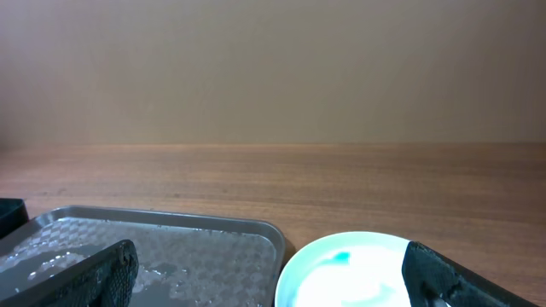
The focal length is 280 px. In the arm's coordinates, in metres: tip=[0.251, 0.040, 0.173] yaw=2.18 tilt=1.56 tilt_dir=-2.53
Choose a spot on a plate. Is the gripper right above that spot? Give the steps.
Plate: at (358, 274)
Where the gripper would land: below the image
Gap right in the image ≈ 0.077 m
Gap up in the image ≈ 0.142 m
Image right, in the arm's axes = (cos(yaw), sin(yaw)) = (cos(2.18), sin(2.18)) = (-0.572, 0.820)
Image up, in the arm's axes = (-sin(yaw), cos(yaw)) = (-0.820, -0.572)
Move = gap right · image right + gap up · image up = 0.077 · (-0.572, 0.820) + 0.142 · (-0.820, -0.572) = (-0.160, -0.018) m
Goal = tip + move = (0.251, 0.040) + (-0.160, -0.018) = (0.091, 0.022) m
Distance to move = √((-0.160)² + (-0.018)²) = 0.161 m
Lined up (within 0.02 m)? 0.161 ≥ 0.02, so no
